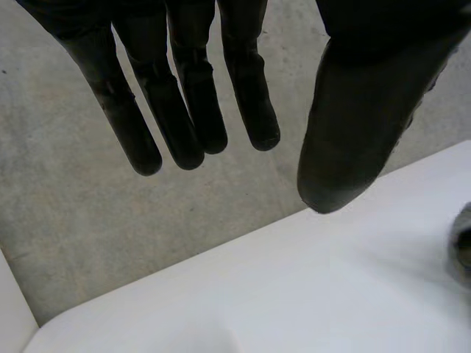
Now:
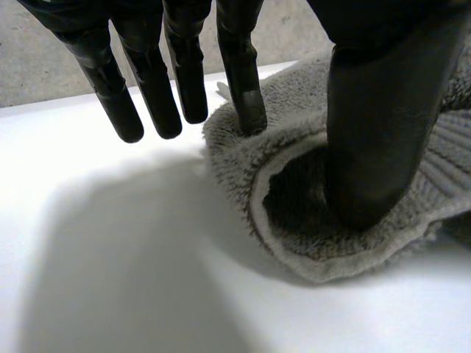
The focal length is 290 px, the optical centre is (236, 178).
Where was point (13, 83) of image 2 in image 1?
[200, 235]
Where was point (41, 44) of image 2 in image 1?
[217, 201]
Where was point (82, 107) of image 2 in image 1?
[259, 254]
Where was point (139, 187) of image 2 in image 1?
out of view
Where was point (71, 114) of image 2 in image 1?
[255, 264]
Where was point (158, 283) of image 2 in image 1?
out of view
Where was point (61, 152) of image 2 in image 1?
[273, 317]
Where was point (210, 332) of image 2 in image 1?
out of view
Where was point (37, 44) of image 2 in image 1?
[215, 202]
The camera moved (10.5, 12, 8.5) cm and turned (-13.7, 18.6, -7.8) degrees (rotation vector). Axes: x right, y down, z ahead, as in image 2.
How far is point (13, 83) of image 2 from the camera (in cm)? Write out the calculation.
Same point in image 1: (200, 235)
Lens distortion: small
Without the rotation = (200, 235) rotated by (13.7, -18.6, 7.8) degrees = (95, 154)
Disparity in x = 95 - 13 = 82 px
Pixels from centre = 95 - 236 = -141 px
Depth = (focal length × move right - pixels from centre × move ahead) / disparity = (290 × 10.5 - (-141) × 8.5) / 82 = (3045 - (-1198.5)) / 82 = 4243.5 / 82 = 51.8 cm
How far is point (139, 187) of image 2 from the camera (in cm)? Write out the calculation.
Same point in image 1: out of view, so can't triangulate
Depth ≈ 29.2 cm
